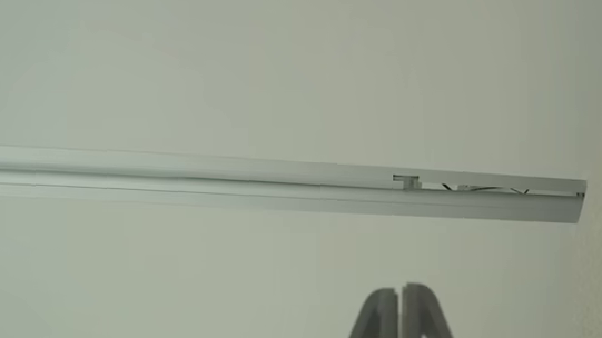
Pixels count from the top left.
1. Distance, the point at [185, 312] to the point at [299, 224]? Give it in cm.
Approx. 24.4 cm.
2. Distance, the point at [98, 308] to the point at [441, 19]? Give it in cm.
Approx. 66.9 cm.
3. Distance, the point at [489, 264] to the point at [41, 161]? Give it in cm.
Approx. 64.9 cm.
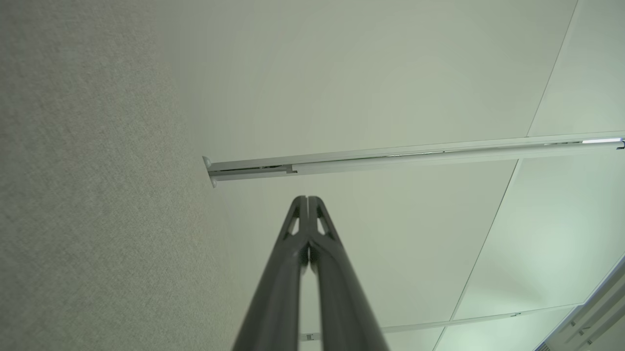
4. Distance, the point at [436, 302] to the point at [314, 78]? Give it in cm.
Approx. 128.5 cm.
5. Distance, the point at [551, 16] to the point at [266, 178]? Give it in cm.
Approx. 95.5 cm.
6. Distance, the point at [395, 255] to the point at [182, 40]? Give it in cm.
Approx. 105.5 cm.
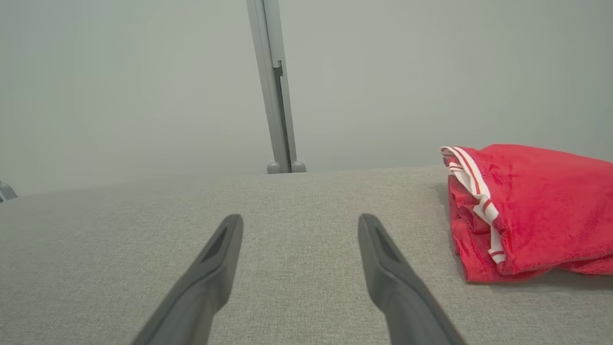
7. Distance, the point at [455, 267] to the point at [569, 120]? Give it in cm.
Approx. 70.5 cm.
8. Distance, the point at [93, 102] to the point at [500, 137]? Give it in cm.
Approx. 109.3 cm.
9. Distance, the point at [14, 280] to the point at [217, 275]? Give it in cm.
Approx. 39.4 cm.
